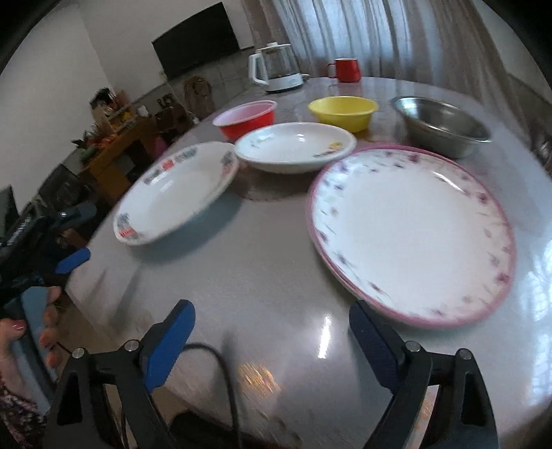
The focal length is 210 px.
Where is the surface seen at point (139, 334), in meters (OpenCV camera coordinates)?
(-0.129, 0.092, 0.164)

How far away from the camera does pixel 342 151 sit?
202mm

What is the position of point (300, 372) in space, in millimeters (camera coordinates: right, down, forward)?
(20, 87, 120)

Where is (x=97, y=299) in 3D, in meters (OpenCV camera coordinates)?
(-0.235, 0.080, 0.208)

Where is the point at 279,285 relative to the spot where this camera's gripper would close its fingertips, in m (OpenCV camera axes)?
(0.006, -0.001, 0.036)

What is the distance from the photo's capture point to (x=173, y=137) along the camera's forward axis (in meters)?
2.269

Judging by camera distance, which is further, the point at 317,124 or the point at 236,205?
the point at 317,124

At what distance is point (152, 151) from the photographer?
242.3 cm

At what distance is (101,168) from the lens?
1796 millimetres

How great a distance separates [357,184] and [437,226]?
0.306ft

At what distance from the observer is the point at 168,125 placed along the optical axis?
85.73 inches

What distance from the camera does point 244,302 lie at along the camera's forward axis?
16.3 cm

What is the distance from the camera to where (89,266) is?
261 mm

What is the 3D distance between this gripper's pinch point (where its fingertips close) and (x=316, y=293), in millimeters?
41

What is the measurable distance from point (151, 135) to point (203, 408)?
314.4 centimetres

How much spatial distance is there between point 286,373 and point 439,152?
1.099 feet

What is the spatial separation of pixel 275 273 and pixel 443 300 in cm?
13.8

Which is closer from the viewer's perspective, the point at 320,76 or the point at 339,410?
the point at 339,410

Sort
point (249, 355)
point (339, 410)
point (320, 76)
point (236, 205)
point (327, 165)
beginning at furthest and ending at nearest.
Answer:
point (320, 76) > point (236, 205) > point (327, 165) > point (249, 355) > point (339, 410)

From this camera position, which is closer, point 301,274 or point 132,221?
point 301,274

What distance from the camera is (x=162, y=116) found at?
2107mm

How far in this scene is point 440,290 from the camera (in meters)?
0.116

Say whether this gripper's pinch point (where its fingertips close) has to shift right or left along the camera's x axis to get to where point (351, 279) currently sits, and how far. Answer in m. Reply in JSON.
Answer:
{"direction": "right", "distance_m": 0.049}

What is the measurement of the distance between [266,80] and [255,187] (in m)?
0.536

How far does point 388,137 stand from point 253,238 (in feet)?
0.850

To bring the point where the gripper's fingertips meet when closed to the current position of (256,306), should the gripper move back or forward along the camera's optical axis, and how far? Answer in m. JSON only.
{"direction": "forward", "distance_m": 0.029}

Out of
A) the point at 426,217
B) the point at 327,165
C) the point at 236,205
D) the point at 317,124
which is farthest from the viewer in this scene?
the point at 317,124
